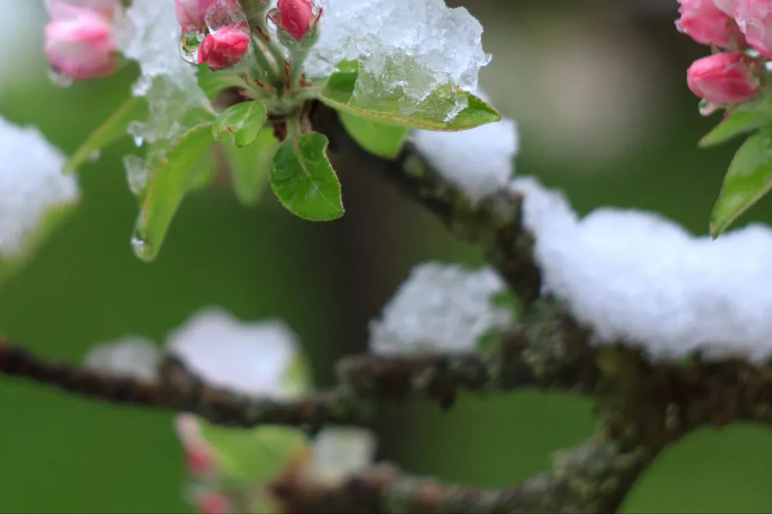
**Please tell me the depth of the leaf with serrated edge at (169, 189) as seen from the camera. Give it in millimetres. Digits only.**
275

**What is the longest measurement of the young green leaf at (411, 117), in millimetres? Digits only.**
24

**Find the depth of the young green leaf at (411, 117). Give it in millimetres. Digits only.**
248

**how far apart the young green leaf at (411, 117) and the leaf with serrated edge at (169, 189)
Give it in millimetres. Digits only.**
45

